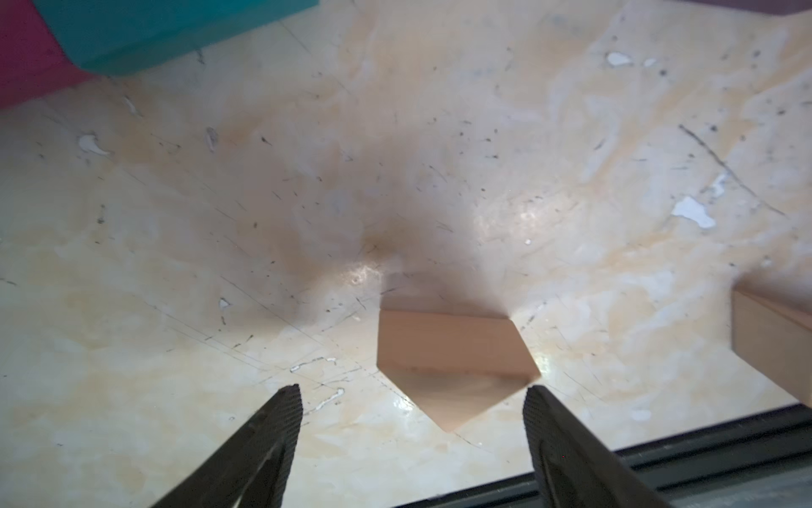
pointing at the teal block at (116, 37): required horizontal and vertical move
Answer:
Move 0.069m left and 0.098m up.
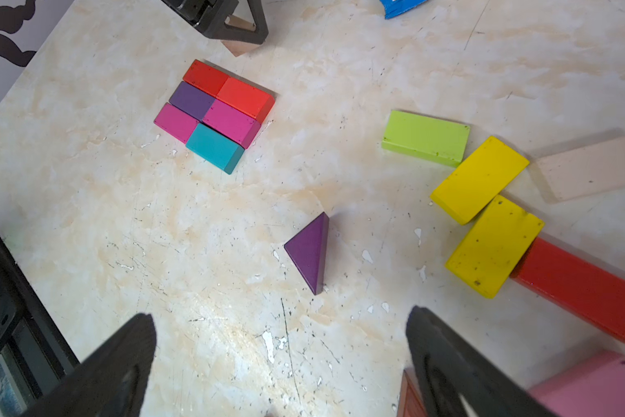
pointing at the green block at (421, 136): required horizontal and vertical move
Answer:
Move 0.114m right and 0.010m up.
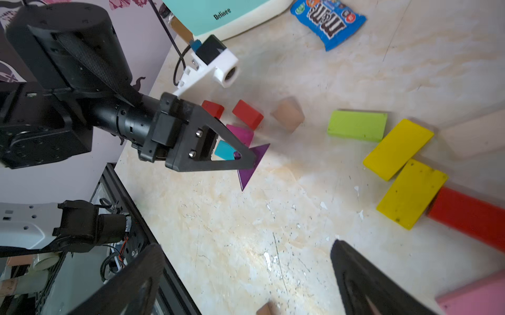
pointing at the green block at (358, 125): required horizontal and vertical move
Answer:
Move 0.136m right and 0.018m up.
